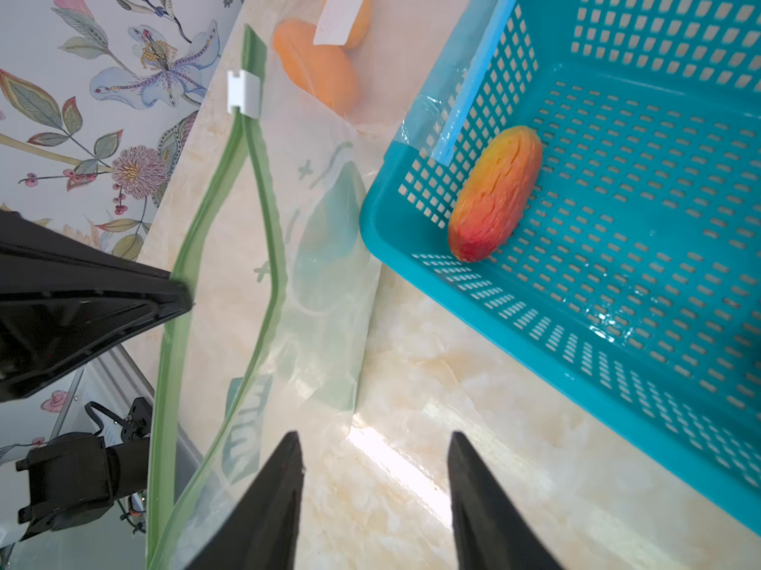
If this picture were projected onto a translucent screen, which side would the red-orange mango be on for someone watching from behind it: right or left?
left
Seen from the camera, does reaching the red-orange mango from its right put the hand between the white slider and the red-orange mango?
no
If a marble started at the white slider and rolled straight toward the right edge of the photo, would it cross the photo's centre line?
yes
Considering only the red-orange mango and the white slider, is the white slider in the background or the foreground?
the foreground
